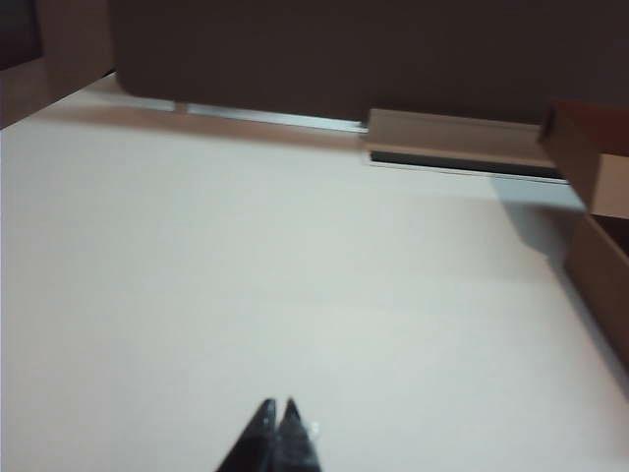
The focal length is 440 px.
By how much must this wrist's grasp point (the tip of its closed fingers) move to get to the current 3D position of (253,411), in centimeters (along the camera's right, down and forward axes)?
(-3.3, 6.9, 17.9)

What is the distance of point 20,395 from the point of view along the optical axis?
10.48 inches

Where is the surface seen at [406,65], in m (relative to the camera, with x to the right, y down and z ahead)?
(0.132, -0.272, 0.709)

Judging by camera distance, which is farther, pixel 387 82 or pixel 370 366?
pixel 387 82

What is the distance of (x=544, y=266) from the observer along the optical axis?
1.505ft

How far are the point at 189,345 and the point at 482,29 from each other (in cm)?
62.6

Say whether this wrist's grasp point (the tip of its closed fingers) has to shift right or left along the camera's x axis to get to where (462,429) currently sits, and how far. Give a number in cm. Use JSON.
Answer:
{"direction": "right", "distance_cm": 9.6}

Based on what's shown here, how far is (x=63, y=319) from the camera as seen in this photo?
325 mm

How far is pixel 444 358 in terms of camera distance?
0.330 m

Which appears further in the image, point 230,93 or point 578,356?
point 230,93

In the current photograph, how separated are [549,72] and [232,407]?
0.697m

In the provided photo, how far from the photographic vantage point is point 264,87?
73.9 cm

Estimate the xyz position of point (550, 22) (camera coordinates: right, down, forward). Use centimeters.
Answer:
(33.8, -31.9, 66.4)

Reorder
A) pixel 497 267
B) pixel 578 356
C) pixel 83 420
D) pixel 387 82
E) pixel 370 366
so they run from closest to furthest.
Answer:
pixel 83 420, pixel 370 366, pixel 578 356, pixel 497 267, pixel 387 82

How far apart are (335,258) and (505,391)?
18.8cm

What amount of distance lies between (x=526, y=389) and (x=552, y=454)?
49 millimetres

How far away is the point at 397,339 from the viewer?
0.342m

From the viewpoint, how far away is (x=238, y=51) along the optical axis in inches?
27.92

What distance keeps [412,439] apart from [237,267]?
208 millimetres

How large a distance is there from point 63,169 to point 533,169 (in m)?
0.668

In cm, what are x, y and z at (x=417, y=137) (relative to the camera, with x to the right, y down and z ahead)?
(15.8, -16.7, 74.6)

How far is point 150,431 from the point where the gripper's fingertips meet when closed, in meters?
0.198

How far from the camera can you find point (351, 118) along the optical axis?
0.761 m

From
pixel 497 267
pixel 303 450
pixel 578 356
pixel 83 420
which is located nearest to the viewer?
pixel 303 450

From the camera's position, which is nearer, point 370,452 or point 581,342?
point 370,452

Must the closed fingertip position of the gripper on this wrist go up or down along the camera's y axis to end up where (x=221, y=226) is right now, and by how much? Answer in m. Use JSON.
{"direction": "up", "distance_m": 0.049}

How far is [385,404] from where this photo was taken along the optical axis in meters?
0.289
